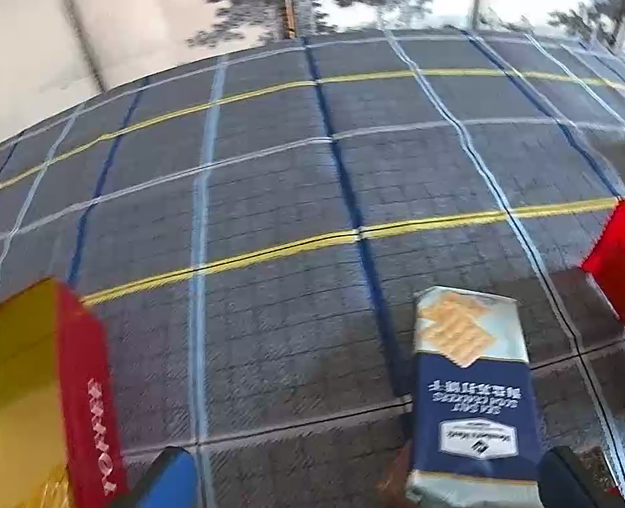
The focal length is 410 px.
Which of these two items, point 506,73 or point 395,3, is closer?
point 506,73

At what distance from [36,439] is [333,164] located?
272 millimetres

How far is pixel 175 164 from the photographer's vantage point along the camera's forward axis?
0.329 metres

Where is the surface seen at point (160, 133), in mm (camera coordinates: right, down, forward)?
(-149, -121, 370)

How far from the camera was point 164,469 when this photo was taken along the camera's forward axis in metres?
0.090

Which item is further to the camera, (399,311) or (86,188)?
(86,188)

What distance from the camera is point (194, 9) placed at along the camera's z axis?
0.793 meters

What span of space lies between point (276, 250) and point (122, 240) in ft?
0.401

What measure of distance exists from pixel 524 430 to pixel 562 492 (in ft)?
0.201

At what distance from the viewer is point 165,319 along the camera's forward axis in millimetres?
230

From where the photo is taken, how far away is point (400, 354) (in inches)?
7.74

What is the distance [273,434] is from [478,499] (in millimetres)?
101

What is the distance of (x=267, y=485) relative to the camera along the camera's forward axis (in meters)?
0.163

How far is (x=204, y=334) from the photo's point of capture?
219mm

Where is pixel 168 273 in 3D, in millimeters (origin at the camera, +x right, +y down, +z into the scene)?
(-92, 10, 251)

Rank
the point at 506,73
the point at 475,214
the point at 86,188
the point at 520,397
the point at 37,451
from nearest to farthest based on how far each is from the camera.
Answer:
the point at 520,397 → the point at 37,451 → the point at 475,214 → the point at 86,188 → the point at 506,73

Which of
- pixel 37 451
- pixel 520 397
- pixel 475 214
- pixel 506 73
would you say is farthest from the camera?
pixel 506 73

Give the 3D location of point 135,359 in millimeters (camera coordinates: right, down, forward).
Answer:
(-103, 56, 215)

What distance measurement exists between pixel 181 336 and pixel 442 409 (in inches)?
5.83

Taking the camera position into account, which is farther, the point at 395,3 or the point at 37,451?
the point at 395,3

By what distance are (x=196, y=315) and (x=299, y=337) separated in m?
0.064

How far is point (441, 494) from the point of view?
113 millimetres

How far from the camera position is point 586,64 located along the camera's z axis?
426 millimetres
